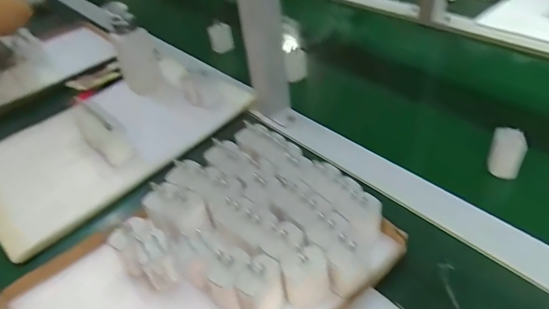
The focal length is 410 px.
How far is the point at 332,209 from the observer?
0.397 metres

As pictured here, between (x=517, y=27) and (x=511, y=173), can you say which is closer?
(x=511, y=173)

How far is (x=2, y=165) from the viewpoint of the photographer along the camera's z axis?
0.676 m

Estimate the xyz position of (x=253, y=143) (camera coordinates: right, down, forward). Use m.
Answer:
(-0.026, -0.014, 0.512)

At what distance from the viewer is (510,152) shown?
1.653 ft

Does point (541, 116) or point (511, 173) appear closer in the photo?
point (511, 173)

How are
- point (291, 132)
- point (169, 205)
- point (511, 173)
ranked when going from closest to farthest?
point (169, 205), point (511, 173), point (291, 132)

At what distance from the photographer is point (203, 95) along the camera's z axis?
2.280 ft

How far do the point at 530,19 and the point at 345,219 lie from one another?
680 millimetres

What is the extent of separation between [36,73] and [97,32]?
19.6 centimetres

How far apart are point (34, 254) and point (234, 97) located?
0.390 meters

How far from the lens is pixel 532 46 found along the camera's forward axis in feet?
2.430

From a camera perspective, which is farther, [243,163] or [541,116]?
[541,116]

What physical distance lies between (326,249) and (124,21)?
1.700ft

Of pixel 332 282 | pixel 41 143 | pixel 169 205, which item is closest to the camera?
pixel 332 282

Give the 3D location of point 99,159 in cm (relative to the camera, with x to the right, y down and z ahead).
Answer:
(-30.2, 0.9, 70.8)

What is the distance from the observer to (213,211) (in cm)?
44.3

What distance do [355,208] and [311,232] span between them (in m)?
0.050

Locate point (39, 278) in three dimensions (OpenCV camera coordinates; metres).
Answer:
(-0.255, 0.134, 0.447)

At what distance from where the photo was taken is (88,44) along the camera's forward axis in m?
0.995

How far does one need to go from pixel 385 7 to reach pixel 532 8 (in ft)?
0.963

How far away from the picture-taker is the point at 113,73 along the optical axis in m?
0.807

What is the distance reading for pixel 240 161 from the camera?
18.84 inches
